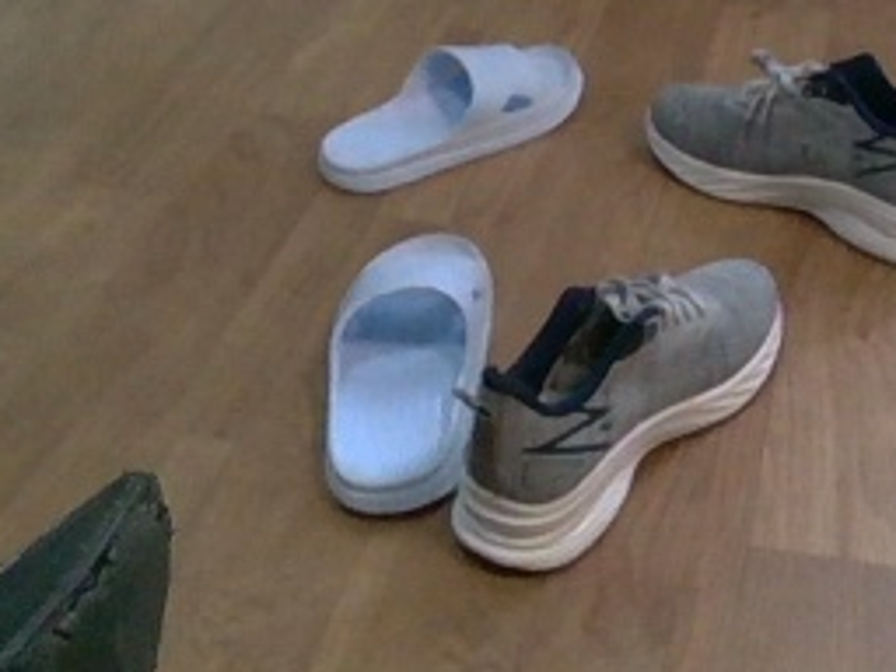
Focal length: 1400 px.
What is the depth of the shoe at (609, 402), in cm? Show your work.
Real span ≈ 9.0 cm
Endpoints: (543, 331), (653, 449)
Span in pixels = √((653 − 543)² + (449 − 331)²) = 161 px
Depth = focal length × real span ÷ span in pixels = 1400 × 9.0 ÷ 161 = 78.3 cm
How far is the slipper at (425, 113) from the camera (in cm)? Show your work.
Real span ≈ 22.9 cm
Endpoints: (318, 151), (576, 61)
Span in pixels = √((576 − 318)² + (151 − 61)²) = 273 px
Depth = focal length × real span ÷ span in pixels = 1400 × 22.9 ÷ 273 = 117.4 cm
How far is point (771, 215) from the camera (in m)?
1.027
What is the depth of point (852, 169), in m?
0.979
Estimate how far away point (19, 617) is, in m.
0.081
